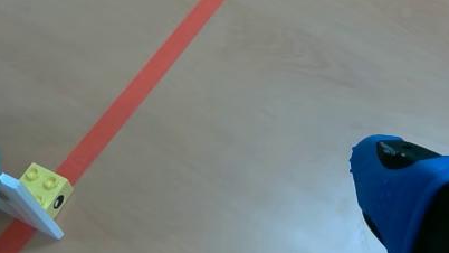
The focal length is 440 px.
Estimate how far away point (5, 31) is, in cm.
40.5
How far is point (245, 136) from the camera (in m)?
0.36
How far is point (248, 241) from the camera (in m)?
0.32
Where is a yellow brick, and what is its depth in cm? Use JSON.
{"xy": [49, 187], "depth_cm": 31.3}
